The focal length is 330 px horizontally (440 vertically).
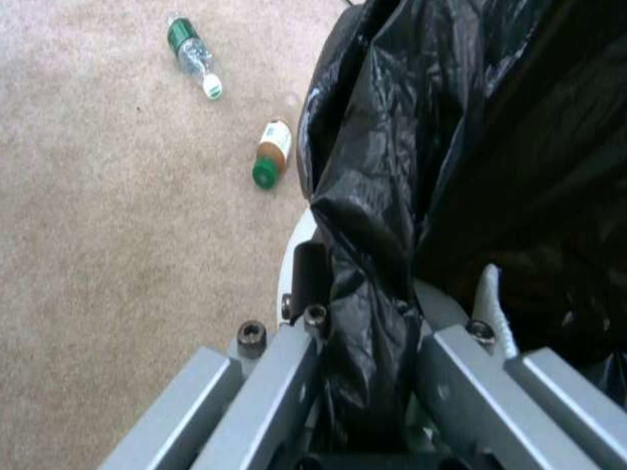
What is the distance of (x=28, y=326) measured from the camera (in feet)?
1.25

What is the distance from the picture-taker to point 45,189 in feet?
1.56

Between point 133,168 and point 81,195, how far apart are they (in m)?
0.08

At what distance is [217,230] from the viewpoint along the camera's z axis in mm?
503

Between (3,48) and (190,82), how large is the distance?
33.8 centimetres

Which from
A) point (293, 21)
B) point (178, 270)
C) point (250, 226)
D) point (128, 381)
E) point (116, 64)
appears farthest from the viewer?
point (293, 21)

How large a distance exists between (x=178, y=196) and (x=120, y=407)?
9.72 inches

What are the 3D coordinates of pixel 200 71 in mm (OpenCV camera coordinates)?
(-222, -242, 644)

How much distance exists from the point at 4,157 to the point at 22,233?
5.00 inches

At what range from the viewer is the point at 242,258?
1.595 ft

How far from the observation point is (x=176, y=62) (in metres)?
0.69

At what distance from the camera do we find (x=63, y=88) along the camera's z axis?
1.930ft

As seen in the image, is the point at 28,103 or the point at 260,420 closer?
the point at 260,420

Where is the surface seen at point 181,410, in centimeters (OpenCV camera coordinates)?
(-2.9, 2.9, 7.2)

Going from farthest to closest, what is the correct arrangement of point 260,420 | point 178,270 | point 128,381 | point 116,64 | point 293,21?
1. point 293,21
2. point 116,64
3. point 178,270
4. point 128,381
5. point 260,420

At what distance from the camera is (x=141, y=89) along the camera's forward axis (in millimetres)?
628

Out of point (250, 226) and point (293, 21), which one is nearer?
point (250, 226)

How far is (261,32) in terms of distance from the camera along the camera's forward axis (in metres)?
0.82

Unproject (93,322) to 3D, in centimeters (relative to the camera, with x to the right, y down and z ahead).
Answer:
(-27.1, 8.1, 39.9)

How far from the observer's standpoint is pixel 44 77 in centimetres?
59.4

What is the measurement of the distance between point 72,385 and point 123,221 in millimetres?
182

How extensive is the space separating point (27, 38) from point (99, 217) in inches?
15.93

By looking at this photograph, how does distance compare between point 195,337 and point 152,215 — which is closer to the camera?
point 195,337
